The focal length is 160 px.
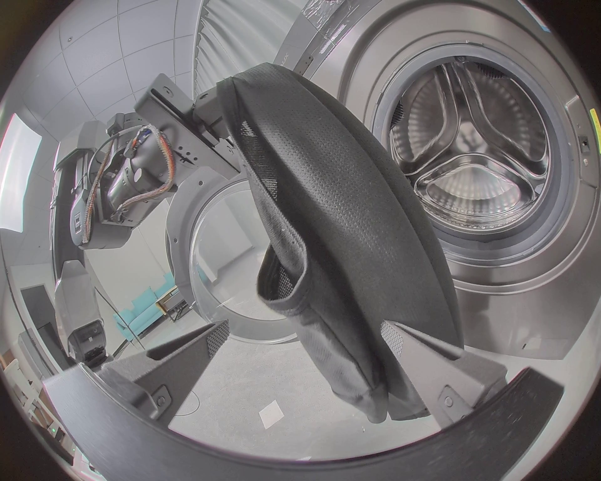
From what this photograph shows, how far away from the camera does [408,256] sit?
0.259 ft

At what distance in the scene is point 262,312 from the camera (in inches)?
13.42

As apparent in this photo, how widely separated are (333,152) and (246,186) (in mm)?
230

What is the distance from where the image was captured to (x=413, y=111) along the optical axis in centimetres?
33.2

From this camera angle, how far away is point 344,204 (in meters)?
0.082

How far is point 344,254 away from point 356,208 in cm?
2.6

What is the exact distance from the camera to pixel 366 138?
0.086m

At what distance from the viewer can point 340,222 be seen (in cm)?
8.5

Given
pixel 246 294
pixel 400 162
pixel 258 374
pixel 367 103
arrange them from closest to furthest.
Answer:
pixel 367 103 < pixel 246 294 < pixel 400 162 < pixel 258 374

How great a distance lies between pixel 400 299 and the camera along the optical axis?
8.3 centimetres

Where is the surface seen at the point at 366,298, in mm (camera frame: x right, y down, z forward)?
(40, 36, 92)

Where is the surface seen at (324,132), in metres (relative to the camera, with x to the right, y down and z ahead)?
(0.013, -0.058, 0.078)

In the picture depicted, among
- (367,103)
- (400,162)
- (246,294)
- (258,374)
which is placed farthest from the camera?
(258,374)

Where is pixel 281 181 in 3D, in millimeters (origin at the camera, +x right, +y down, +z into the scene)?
(-11, -34, 92)

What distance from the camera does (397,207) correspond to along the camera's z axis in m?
0.079

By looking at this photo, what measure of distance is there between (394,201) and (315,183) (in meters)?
0.044

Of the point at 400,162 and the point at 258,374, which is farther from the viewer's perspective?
the point at 258,374

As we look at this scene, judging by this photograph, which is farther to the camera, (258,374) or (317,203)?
(258,374)

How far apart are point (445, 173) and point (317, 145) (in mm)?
527

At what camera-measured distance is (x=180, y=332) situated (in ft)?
5.080

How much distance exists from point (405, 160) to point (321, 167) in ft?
1.798

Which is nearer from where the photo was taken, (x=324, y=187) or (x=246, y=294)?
(x=324, y=187)

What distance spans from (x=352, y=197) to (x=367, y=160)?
0.91 inches
